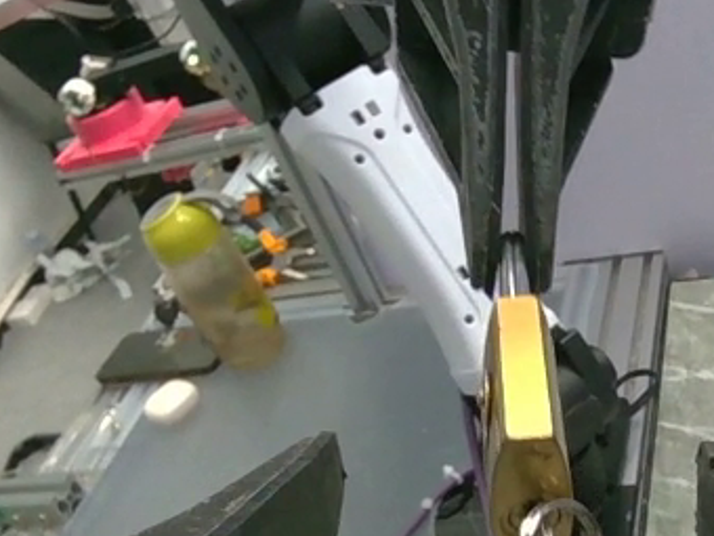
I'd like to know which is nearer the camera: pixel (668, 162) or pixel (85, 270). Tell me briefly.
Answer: That's pixel (668, 162).
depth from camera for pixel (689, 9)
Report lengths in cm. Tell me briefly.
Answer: 67.5 cm from the camera.
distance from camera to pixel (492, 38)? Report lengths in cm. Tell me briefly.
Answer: The camera is 16.8 cm from pixel (492, 38).
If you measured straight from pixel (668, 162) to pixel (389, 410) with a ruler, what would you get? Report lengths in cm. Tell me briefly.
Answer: About 32.2 cm apart.
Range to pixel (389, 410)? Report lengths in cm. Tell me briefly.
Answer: The camera is 79.1 cm from pixel (389, 410).
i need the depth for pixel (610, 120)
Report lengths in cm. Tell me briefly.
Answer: About 75.4 cm.
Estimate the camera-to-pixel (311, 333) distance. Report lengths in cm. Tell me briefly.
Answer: Somewhere near 93.7 cm.
